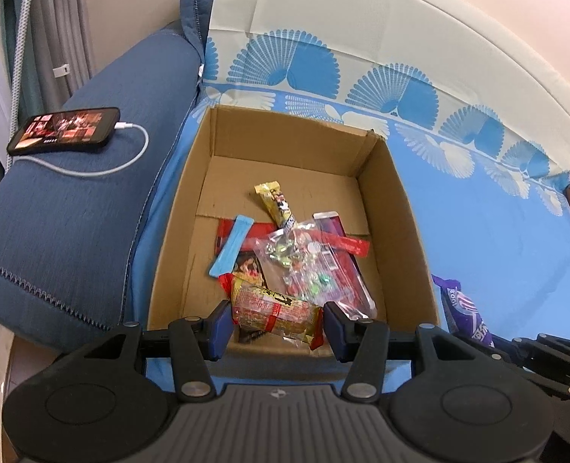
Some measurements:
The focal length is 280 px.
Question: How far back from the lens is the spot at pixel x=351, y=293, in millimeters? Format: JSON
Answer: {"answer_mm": 344}

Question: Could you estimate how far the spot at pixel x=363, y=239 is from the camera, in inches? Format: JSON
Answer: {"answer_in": 16.7}

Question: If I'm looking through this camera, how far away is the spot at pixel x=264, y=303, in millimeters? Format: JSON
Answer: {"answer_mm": 143}

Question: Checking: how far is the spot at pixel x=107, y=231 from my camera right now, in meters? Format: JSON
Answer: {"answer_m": 0.269}

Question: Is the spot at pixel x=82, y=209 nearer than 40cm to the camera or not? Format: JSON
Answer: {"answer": true}

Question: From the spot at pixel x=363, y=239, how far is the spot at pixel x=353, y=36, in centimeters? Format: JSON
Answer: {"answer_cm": 48.7}

